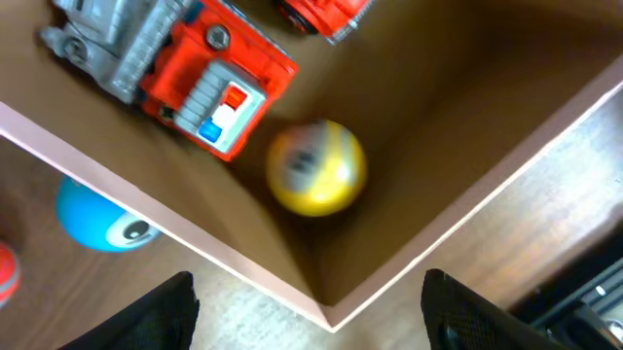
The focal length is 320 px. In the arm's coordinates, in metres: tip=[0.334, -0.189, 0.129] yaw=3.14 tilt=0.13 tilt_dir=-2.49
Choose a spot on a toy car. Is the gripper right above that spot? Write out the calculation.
Toy car: at (176, 53)
Where the gripper would land: (295, 178)
Gap right in the image ≈ -0.049 m
Gap up in the image ≈ 0.066 m
Image right, in the arm's axes = (cos(yaw), sin(yaw)) = (cos(3.14), sin(3.14)) = (-1.000, 0.002)
Image up, in the arm's axes = (-sin(yaw), cos(yaw)) = (-0.002, -1.000)
Move = gap right × image right + gap up × image up = -0.049 × (-1.000, 0.002) + 0.066 × (-0.002, -1.000) = (0.049, -0.066) m
New position = tip + move = (0.334, -0.189) + (0.049, -0.066) = (0.383, -0.255) m
Distance to move = √(0.049² + (-0.066)²) = 0.082 m
Lined up (within 0.02 m)? 0.082 ≥ 0.02, so no
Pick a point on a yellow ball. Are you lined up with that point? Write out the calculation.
Yellow ball: at (316, 159)
Where the gripper would land: (295, 178)
Gap right in the image ≈ 0.012 m
Gap up in the image ≈ 0.010 m
Image right, in the arm's axes = (cos(yaw), sin(yaw)) = (cos(3.14), sin(3.14)) = (-1.000, 0.002)
Image up, in the arm's axes = (-sin(yaw), cos(yaw)) = (-0.002, -1.000)
Move = gap right × image right + gap up × image up = 0.012 × (-1.000, 0.002) + 0.010 × (-0.002, -1.000) = (-0.012, -0.010) m
New position = tip + move = (0.334, -0.189) + (-0.012, -0.010) = (0.322, -0.199) m
Distance to move = √((-0.012)² + (-0.010)²) = 0.016 m
Lined up (within 0.02 m)? 0.016 < 0.02, so yes
